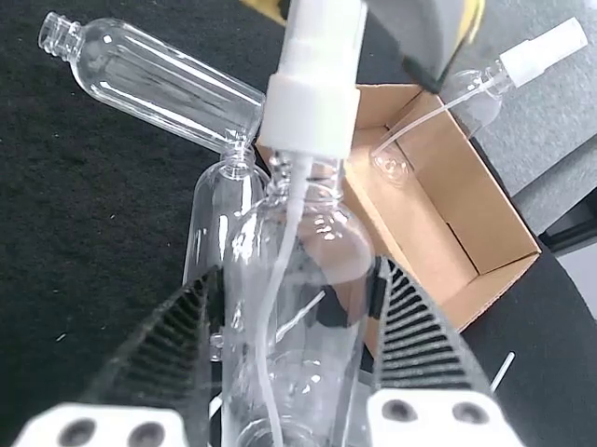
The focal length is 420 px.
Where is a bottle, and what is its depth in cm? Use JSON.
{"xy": [129, 70], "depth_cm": 21.0}
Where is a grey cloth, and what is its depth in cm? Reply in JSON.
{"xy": [546, 121], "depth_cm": 43.5}
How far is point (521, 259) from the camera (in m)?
0.31
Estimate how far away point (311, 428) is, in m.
0.13
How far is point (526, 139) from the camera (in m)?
0.44
